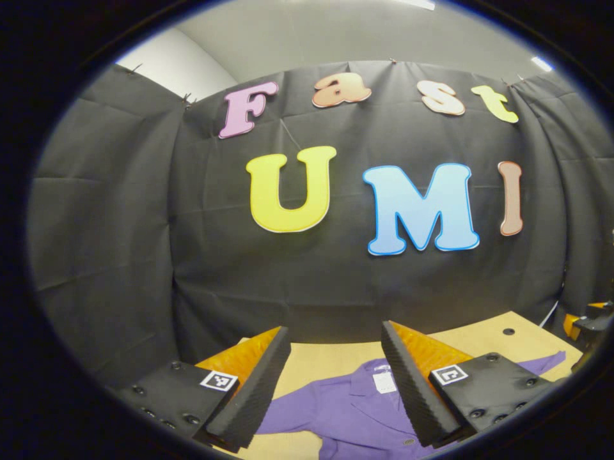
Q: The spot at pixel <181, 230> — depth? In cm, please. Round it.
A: 86 centimetres
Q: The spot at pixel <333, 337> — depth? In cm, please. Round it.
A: 66 centimetres
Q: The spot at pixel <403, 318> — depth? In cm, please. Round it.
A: 60 centimetres
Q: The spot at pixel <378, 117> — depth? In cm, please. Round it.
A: 65 centimetres
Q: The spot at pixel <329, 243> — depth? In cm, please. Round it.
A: 67 centimetres
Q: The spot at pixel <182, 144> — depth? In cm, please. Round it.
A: 93 centimetres
